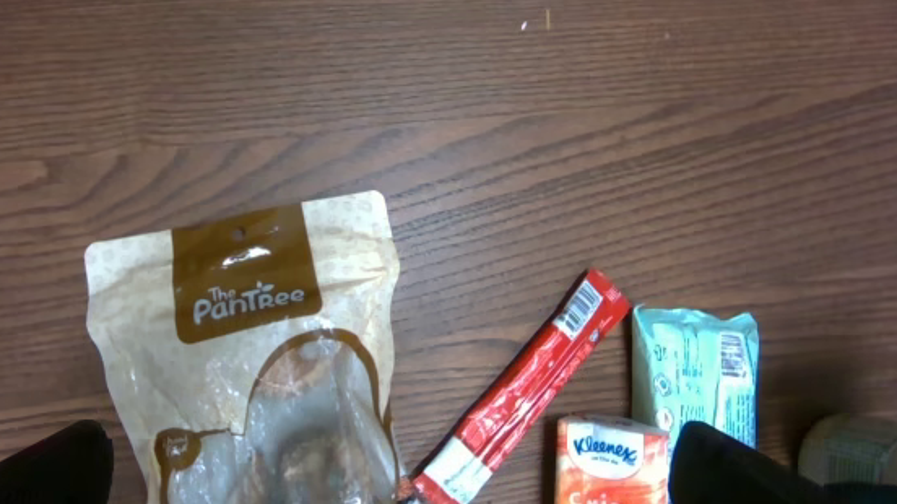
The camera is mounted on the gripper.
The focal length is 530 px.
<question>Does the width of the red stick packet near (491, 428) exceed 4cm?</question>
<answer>No.</answer>
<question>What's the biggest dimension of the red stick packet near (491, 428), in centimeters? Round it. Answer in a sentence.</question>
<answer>The longest side of the red stick packet near (491, 428) is approximately 16cm.</answer>
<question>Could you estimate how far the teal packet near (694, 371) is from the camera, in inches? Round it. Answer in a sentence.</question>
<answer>The teal packet near (694, 371) is at a depth of 12in.</answer>
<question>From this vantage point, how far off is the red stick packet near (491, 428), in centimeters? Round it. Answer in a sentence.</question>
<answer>The distance between the lens and the red stick packet near (491, 428) is 29cm.</answer>
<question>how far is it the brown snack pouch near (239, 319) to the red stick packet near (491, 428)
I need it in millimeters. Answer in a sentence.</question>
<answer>The red stick packet near (491, 428) lies at a distance from the brown snack pouch near (239, 319) of about 146mm.</answer>
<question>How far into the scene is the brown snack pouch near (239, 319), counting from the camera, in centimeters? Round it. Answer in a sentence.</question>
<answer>Relative to the camera, the brown snack pouch near (239, 319) sits at a depth of 25cm.</answer>
